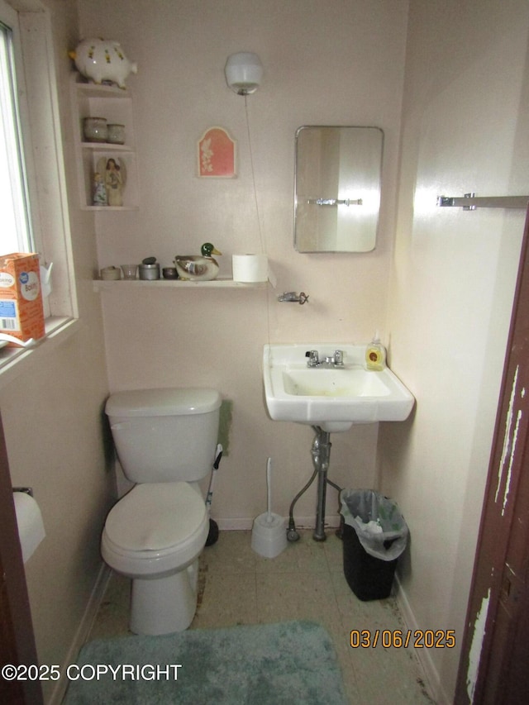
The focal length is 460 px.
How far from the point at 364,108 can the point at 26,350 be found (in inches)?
60.0

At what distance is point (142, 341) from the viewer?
79.7 inches

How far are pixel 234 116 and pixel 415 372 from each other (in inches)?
47.5

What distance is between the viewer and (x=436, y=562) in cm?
149

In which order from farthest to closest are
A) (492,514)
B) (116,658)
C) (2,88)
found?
(116,658) > (2,88) > (492,514)

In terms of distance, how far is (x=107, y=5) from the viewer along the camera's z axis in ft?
5.58

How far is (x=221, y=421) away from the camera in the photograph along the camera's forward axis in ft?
6.97

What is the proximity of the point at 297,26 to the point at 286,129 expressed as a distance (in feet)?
1.19

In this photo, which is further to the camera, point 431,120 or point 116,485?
point 116,485

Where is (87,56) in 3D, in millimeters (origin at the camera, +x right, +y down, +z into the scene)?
(-594, -991, 1553)

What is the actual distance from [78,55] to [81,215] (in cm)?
52

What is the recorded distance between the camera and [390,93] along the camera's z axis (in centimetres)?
181

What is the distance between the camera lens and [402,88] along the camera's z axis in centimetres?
180

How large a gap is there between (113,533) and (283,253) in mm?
1256

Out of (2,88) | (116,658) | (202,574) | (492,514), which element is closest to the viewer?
(492,514)

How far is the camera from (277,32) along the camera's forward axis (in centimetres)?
175

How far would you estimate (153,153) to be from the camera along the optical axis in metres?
1.83

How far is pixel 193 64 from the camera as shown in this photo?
1761 millimetres

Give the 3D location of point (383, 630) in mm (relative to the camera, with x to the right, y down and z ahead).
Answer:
(441, 1032, 1723)

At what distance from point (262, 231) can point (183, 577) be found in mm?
1382

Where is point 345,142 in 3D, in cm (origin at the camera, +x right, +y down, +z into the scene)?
(32, -84, 185)

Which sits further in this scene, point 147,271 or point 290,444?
point 290,444

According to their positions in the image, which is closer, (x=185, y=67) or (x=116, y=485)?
(x=185, y=67)
